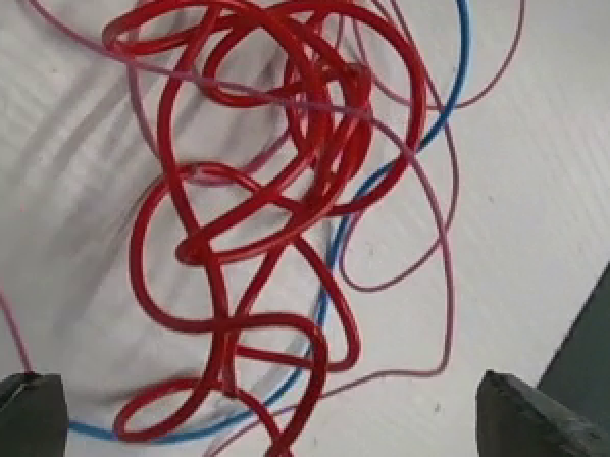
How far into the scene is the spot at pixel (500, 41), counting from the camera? I'd say 0.245 meters.
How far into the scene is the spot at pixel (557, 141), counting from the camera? I'd say 0.273 meters.
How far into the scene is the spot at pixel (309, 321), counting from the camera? I'd say 0.213 meters.
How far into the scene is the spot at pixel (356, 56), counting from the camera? I'd say 0.211 meters.
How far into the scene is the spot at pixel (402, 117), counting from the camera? I'd say 0.226 meters.
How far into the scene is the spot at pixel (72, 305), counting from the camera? I'd say 0.177 meters.
